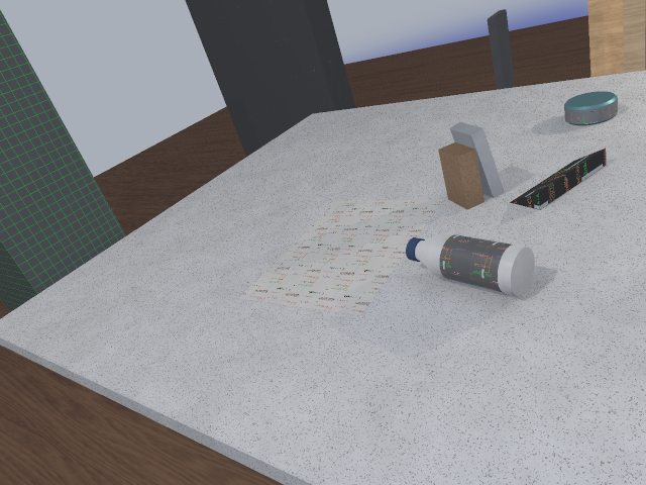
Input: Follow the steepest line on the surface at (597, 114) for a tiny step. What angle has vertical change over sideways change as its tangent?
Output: about 90 degrees
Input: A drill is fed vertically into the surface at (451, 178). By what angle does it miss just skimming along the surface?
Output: about 0 degrees
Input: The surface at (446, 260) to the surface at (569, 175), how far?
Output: about 26.7 centimetres
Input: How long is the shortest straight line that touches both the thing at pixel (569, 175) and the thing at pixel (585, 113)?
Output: about 14.4 centimetres
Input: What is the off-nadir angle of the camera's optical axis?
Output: about 63 degrees
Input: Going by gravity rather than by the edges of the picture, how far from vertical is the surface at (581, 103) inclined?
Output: about 88 degrees
